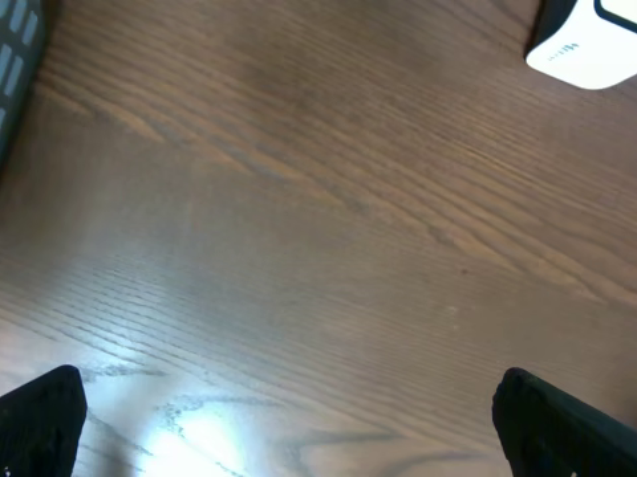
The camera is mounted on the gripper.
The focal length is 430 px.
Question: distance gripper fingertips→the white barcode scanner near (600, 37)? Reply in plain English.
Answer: From the fingertips, the distance to the white barcode scanner near (600, 37) comes to 411 millimetres.

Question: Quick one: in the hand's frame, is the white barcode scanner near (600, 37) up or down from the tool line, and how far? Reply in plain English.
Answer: The up/down move of the end effector in its own frame that lines it up with the white barcode scanner near (600, 37) is 67 millimetres up.

